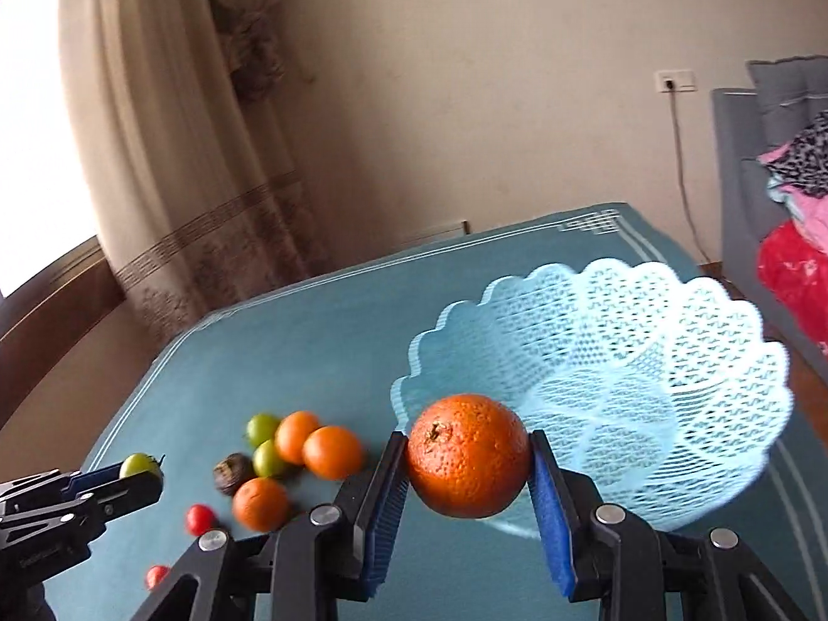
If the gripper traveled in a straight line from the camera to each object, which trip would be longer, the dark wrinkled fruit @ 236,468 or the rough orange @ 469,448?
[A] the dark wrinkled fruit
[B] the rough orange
A
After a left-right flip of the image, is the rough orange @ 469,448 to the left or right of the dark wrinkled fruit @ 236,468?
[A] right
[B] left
B
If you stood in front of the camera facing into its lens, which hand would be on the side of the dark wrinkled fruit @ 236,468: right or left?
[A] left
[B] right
B
